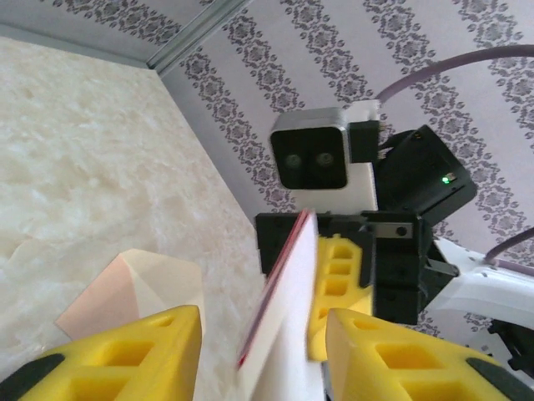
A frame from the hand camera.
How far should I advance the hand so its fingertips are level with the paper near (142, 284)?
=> Approximately 24.9 centimetres.
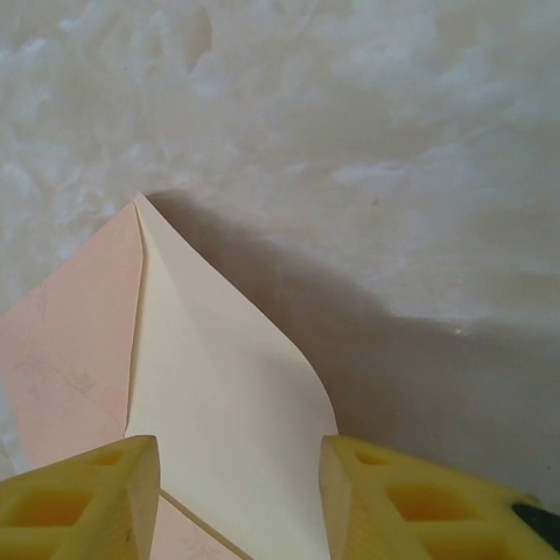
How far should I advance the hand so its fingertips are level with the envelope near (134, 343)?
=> Approximately 7.5 centimetres.
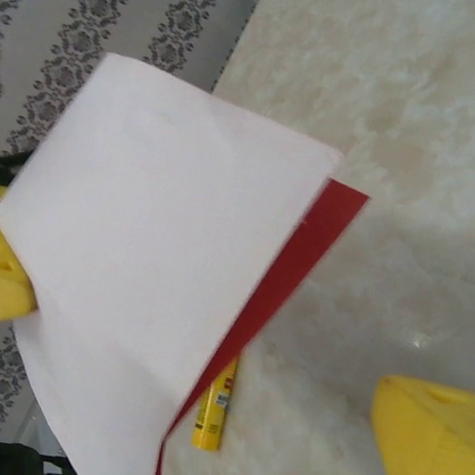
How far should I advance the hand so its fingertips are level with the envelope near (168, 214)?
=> Approximately 4.7 centimetres.
